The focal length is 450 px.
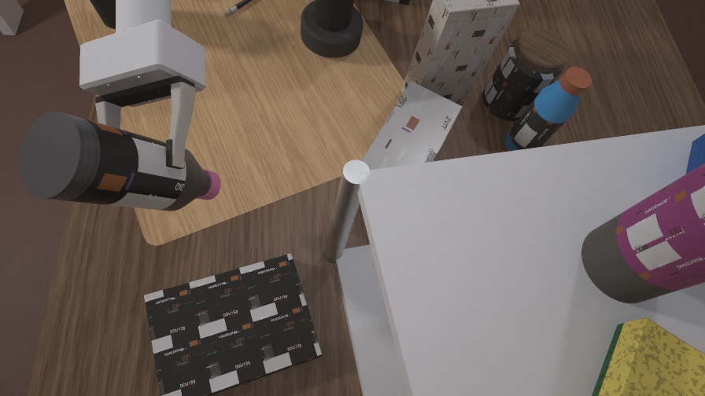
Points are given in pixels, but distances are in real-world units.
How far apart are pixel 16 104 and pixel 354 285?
4.919 ft

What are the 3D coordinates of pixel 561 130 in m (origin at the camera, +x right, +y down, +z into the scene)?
(0.298, -0.096, 0.642)

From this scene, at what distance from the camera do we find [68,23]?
1.613 meters

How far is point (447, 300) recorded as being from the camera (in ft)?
1.006

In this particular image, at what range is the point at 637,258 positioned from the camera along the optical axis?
0.283m

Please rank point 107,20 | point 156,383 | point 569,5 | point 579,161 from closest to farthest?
point 579,161
point 156,383
point 107,20
point 569,5

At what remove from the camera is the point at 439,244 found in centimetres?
32.4

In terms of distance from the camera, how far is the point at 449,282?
1.025ft

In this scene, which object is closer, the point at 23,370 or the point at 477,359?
the point at 477,359

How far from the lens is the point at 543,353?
29.9 cm

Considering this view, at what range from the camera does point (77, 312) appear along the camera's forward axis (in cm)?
45.9

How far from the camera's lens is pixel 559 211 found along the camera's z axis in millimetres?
348

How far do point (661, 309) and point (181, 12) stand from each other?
2.184 ft

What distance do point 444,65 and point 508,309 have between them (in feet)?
1.112

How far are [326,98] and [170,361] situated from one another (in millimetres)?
372

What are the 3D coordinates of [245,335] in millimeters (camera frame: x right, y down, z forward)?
(-107, 138, 450)

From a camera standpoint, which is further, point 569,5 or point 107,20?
point 569,5
